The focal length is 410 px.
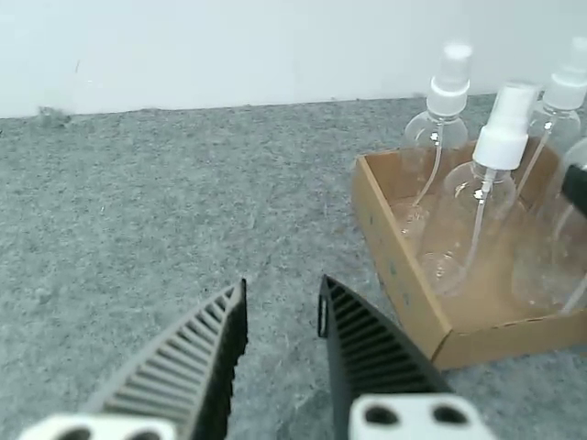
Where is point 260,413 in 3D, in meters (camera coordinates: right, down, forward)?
(-0.019, 0.115, 0.252)

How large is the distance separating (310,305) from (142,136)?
0.273 meters

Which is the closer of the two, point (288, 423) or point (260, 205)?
point (288, 423)

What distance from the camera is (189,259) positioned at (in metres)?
0.333

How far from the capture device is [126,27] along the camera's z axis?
0.446m

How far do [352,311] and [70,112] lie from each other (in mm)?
502

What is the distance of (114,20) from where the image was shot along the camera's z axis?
44.1cm

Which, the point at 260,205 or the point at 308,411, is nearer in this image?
the point at 308,411

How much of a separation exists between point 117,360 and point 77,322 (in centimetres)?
4.8

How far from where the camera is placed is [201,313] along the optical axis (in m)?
0.110

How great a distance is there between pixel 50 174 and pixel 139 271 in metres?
0.168

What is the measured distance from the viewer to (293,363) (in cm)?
27.2

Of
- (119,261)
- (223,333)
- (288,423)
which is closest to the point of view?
(223,333)

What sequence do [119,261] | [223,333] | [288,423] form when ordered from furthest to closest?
1. [119,261]
2. [288,423]
3. [223,333]

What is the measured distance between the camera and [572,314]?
0.780ft

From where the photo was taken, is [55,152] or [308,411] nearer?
[308,411]

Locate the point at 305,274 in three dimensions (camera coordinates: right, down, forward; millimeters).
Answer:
(10, 39, 323)

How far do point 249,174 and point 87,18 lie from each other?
0.247 m

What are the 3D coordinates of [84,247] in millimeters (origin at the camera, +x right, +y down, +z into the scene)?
(-172, 20, 343)

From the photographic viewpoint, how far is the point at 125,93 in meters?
0.492

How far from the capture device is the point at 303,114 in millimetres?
467

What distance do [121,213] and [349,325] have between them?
312 mm

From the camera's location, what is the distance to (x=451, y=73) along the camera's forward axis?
0.766ft
